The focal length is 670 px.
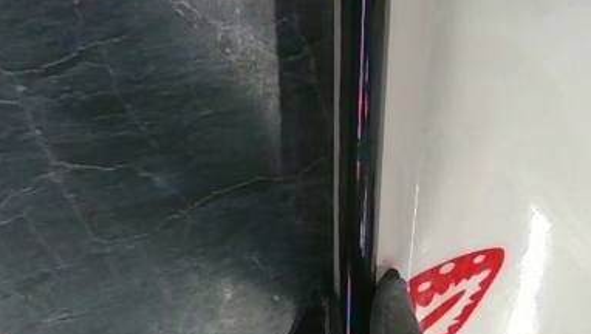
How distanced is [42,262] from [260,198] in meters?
0.04

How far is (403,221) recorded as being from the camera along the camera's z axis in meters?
0.15

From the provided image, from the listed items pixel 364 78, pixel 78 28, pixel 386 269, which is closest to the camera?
pixel 78 28

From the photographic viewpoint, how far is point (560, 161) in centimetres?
15.6

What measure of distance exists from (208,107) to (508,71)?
62 millimetres

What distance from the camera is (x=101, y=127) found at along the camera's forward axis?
112mm

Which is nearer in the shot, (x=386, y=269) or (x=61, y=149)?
(x=61, y=149)

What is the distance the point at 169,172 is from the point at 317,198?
0.03m

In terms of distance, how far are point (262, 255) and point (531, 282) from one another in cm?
8.1

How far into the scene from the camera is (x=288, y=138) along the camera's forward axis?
0.13 meters

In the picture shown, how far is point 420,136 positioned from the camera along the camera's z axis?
0.445 ft

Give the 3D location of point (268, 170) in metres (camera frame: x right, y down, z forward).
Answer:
(-0.005, 0.001, 0.128)

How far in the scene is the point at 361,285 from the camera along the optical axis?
0.14m

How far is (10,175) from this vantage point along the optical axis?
111 mm

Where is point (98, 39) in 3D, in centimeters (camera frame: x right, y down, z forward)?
(-2.9, -1.9, 10.5)

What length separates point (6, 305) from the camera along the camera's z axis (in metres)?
0.12

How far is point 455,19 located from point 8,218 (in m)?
0.09

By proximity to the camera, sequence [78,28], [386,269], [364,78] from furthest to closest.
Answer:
1. [386,269]
2. [364,78]
3. [78,28]

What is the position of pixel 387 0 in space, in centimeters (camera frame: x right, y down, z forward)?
(1.6, -2.9, 11.8)

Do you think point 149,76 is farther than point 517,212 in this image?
No

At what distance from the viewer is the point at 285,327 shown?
0.15m

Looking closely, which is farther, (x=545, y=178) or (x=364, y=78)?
(x=545, y=178)
